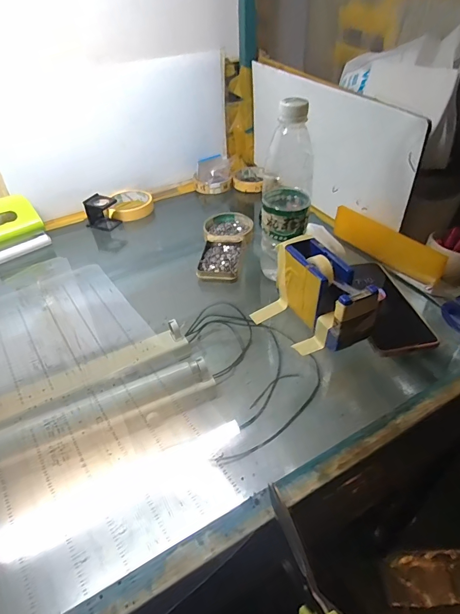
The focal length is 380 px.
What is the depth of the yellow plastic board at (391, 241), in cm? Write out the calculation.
Edges: (334, 222), (443, 274)
Real size: about 18.0 cm
Apparent size = sqrt((443 - 334)^2 + (274 - 222)^2) = 121 px
Distance = focal length * real size / apparent size = 380 * 18.0 / 121 = 56.5 cm
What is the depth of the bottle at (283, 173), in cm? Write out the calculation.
Edges: (286, 98), (274, 281)
Real size: about 23.4 cm
Apparent size = sqrt((286 - 274)^2 + (281 - 98)^2) = 183 px
Distance = focal length * real size / apparent size = 380 * 23.4 / 183 = 48.6 cm
